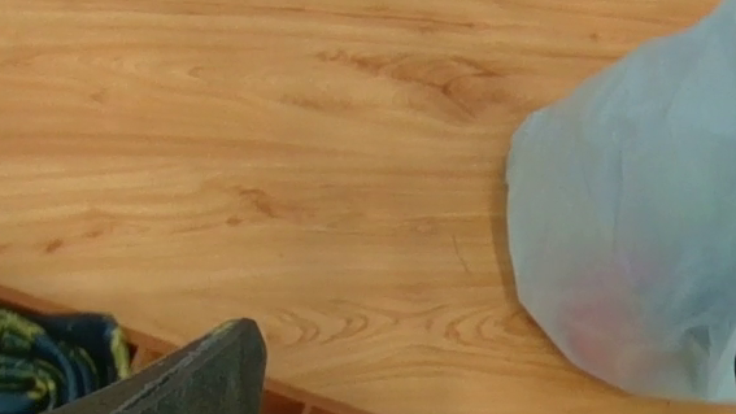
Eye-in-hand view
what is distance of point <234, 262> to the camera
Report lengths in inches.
around 19.9 inches
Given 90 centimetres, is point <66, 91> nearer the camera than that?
yep
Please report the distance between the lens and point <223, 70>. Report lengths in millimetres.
around 565 millimetres
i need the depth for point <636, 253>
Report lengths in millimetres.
around 414 millimetres
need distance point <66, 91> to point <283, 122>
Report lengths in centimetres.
around 12.6 centimetres
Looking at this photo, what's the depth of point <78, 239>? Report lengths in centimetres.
around 49.4 centimetres
